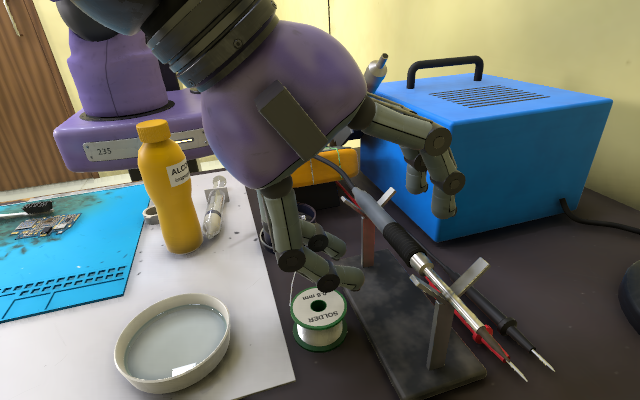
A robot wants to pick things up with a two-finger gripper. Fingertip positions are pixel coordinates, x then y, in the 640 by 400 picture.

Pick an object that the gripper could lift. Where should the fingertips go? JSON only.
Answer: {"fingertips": [[115, 377], [235, 320]]}

